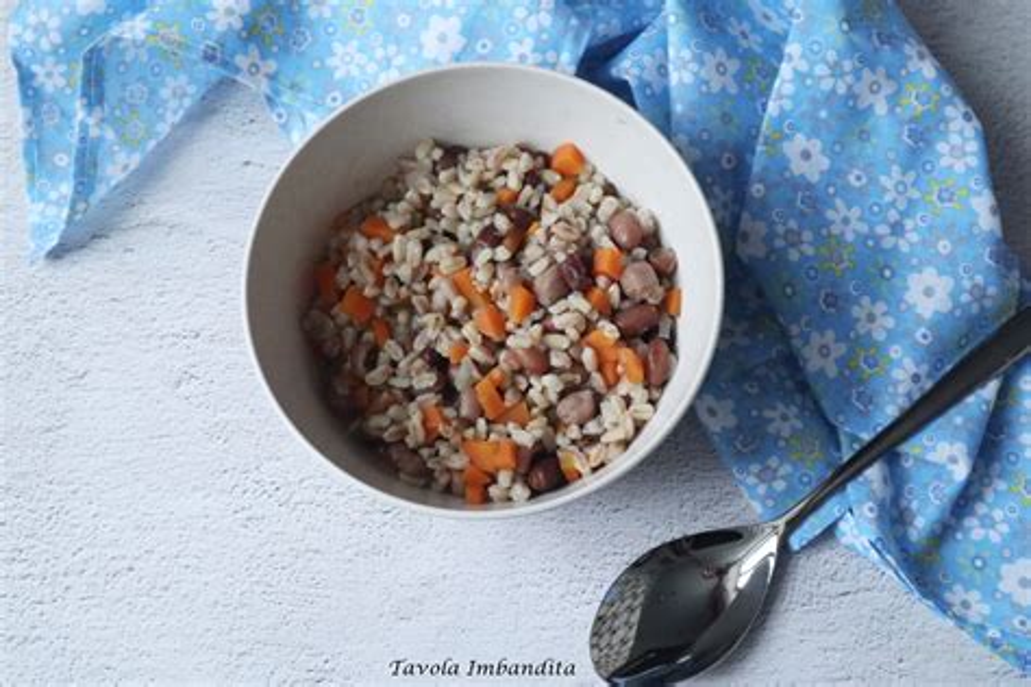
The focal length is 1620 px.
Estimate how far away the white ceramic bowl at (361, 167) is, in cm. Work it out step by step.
Endpoints: (242, 293), (724, 293)
Real size ≈ 17.0 cm
Apparent size = 724 - 242 = 482 px
Distance = focal length × real size / apparent size = 1620 × 17.0 / 482 = 57.1 cm
